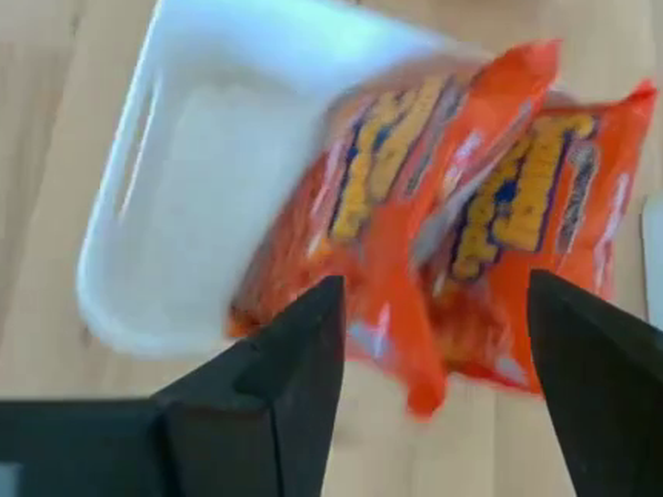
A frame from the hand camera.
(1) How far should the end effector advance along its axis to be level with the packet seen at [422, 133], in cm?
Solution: 9cm.
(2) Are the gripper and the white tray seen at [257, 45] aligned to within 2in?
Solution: Nope.
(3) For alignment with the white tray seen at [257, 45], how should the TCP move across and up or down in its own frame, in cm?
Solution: 7cm to the left, 5cm up.
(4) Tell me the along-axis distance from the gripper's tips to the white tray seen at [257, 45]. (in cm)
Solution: 13cm.
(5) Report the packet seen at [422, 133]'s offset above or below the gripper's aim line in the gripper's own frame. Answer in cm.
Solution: 2cm up.
